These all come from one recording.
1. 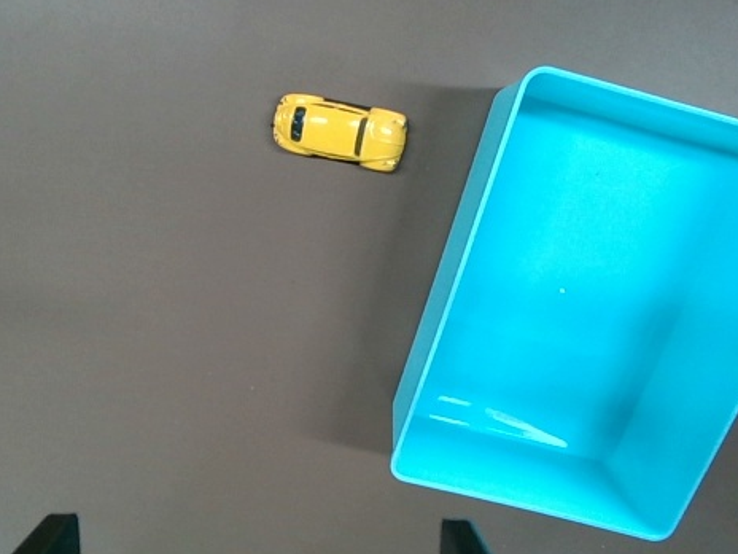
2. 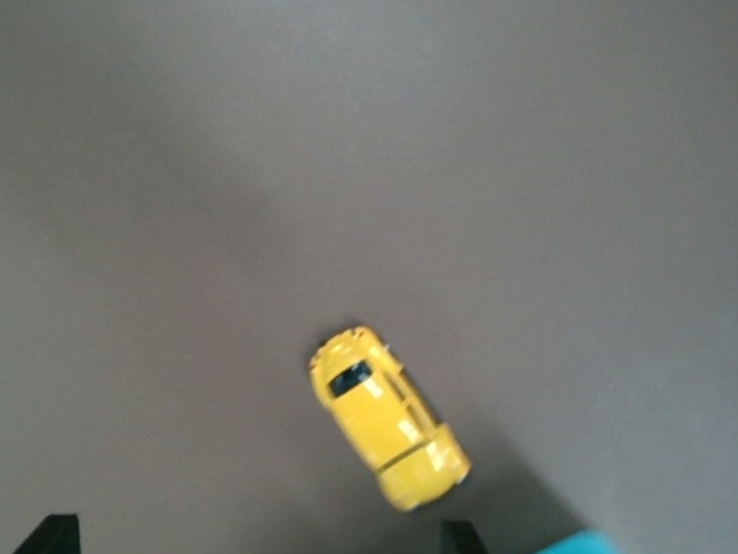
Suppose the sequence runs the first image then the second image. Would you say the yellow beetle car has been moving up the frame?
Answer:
no
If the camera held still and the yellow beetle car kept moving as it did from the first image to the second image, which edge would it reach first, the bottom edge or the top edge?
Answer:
the bottom edge
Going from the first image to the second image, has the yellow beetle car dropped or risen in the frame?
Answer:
dropped
